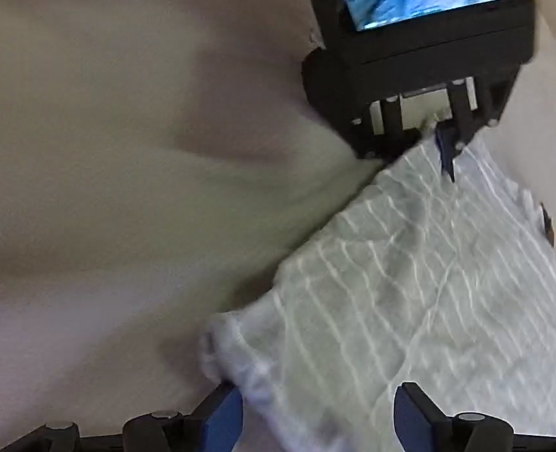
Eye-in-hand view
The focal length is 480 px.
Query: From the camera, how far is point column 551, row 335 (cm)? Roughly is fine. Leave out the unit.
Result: 34
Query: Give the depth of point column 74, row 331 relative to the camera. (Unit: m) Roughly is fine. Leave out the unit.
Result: 0.16
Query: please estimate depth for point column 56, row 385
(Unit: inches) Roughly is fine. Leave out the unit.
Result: 6
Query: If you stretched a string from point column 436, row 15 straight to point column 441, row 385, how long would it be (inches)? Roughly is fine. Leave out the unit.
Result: 7
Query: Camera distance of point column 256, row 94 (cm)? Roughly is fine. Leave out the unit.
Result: 26
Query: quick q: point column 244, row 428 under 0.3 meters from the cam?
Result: Yep
